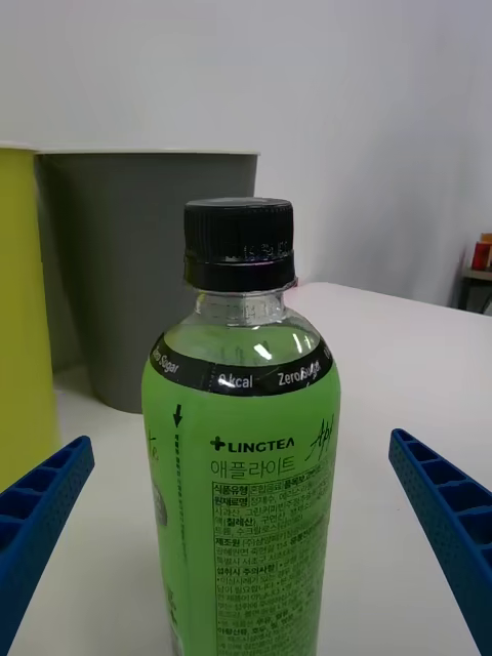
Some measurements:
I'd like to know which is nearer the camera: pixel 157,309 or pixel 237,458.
Pixel 237,458.

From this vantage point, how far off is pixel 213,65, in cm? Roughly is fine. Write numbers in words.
Fifty centimetres.

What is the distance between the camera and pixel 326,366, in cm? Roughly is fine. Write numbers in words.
Twelve centimetres.

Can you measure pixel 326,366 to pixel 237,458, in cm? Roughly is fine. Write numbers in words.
Four centimetres.

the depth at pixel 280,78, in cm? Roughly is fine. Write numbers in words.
Fifty-nine centimetres.

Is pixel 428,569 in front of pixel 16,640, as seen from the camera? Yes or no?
No.

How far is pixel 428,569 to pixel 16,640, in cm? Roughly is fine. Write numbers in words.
Twenty-two centimetres.

